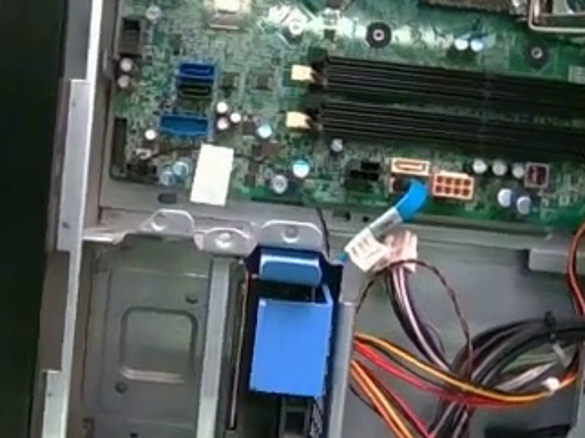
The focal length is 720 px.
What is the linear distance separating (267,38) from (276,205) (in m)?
0.08

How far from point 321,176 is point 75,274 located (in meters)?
0.17

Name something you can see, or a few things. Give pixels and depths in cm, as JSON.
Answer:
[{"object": "disk", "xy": [290, 333], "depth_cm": 19.9}]

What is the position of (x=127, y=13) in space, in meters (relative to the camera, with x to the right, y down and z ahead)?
(-0.077, -0.095, 0.332)

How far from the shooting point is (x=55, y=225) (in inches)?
7.16

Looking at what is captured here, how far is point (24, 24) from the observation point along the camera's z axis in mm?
177

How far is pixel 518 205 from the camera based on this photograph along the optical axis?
34.1 centimetres

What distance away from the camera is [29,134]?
0.18m

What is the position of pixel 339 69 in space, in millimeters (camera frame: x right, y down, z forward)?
(21, -68, 336)

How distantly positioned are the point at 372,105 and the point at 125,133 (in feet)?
0.38

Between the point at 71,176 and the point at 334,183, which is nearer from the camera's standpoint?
the point at 71,176

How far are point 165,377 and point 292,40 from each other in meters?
0.17

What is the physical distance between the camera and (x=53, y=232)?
0.595 ft

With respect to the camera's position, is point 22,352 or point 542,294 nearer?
point 22,352

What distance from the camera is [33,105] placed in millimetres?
177

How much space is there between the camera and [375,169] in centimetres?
33.3

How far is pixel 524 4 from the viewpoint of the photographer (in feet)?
1.14

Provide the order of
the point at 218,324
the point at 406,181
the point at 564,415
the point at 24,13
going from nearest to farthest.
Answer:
the point at 24,13 → the point at 218,324 → the point at 406,181 → the point at 564,415
